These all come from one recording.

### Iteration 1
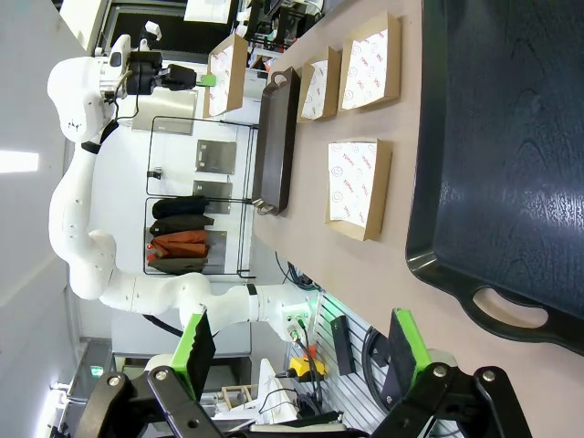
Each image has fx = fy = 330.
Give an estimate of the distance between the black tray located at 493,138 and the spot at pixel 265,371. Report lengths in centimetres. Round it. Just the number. 118
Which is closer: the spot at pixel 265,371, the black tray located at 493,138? black tray located at 493,138
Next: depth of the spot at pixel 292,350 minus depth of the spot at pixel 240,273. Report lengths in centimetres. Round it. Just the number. -343

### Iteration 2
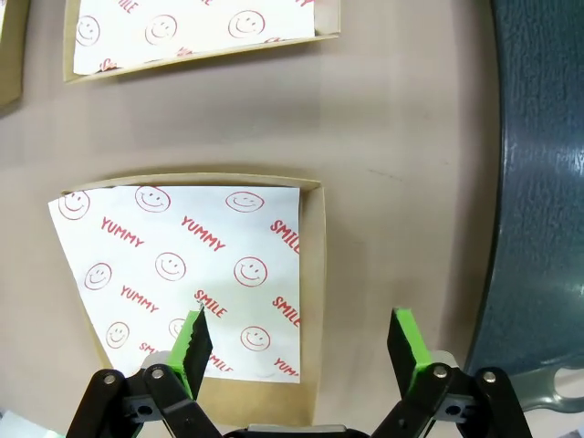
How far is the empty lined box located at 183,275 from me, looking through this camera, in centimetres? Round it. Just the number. 17
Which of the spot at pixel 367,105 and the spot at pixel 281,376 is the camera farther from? spot at pixel 281,376

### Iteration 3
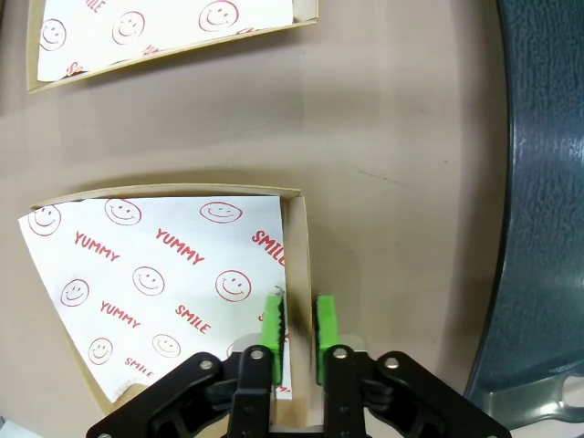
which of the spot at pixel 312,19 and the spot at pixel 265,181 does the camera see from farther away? spot at pixel 265,181
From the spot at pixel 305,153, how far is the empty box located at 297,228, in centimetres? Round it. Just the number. 3

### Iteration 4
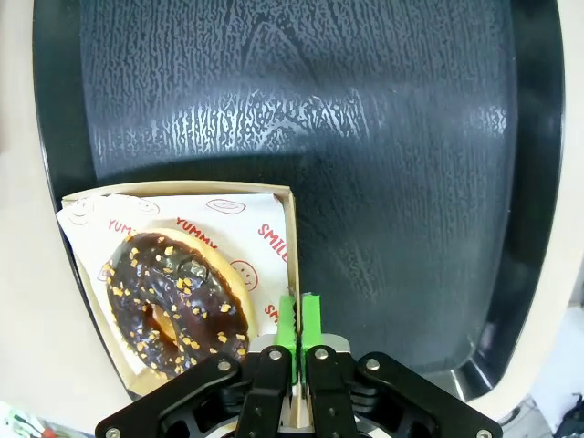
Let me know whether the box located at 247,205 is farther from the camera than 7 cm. yep
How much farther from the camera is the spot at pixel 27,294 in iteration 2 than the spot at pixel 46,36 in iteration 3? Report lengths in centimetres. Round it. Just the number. 9

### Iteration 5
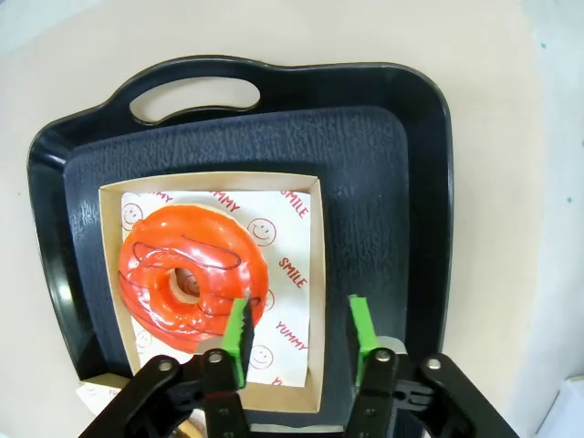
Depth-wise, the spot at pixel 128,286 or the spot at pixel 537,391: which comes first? spot at pixel 128,286
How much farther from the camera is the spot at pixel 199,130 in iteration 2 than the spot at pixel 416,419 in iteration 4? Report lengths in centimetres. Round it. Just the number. 8

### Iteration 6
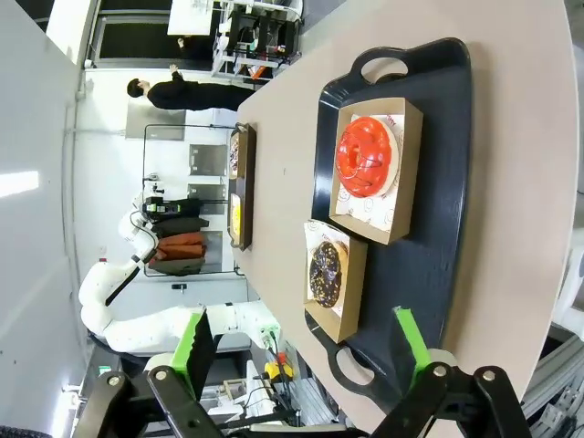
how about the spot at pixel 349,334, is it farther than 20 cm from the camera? yep
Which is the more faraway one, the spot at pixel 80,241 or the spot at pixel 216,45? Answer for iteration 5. spot at pixel 80,241
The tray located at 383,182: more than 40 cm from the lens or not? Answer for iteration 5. nope
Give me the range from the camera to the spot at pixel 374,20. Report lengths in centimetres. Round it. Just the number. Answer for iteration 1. 44
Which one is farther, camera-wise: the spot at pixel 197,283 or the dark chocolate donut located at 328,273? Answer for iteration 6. spot at pixel 197,283
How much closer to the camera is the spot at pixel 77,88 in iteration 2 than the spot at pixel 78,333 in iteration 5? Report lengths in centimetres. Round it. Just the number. 8
